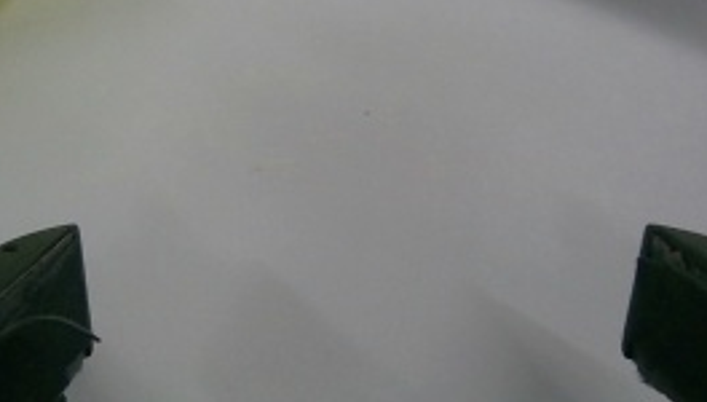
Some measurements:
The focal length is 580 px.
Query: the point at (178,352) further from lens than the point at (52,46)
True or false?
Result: false
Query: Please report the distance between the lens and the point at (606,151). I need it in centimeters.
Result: roughly 14.5 cm
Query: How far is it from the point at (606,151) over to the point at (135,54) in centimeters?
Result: roughly 12.5 cm
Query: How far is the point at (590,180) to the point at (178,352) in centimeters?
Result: roughly 10.1 cm
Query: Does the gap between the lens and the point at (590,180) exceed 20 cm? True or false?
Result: false
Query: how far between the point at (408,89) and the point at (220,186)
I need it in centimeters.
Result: roughly 5.4 cm
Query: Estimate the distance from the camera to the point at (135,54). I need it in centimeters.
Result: roughly 15.7 cm
